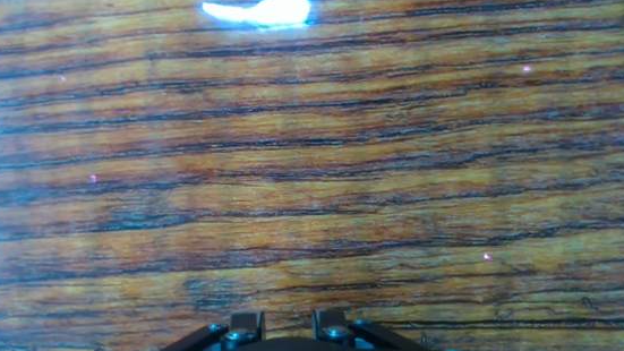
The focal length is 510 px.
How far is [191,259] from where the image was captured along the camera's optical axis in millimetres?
300

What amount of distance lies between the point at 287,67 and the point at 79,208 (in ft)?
0.49

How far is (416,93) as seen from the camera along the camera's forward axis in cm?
30.4

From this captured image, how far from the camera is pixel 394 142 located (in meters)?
0.30

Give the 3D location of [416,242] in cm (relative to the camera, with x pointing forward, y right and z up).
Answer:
(30.2, 6.1, -4.0)

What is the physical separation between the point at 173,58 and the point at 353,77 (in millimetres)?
107

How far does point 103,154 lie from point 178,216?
0.189ft

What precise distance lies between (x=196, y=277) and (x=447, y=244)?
149 mm

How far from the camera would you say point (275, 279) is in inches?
11.85

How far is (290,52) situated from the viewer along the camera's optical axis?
0.30 m

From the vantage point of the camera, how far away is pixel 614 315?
0.30 meters

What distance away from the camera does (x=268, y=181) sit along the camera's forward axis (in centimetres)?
30.2

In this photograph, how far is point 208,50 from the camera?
0.993ft

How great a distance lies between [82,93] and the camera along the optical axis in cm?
30.1

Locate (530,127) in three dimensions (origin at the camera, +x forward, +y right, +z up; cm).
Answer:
(30.4, 12.7, 2.8)

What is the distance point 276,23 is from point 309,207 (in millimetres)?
111

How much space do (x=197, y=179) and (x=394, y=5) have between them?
6.11 inches

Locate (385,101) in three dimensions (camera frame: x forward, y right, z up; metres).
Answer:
(0.304, 0.043, 0.044)
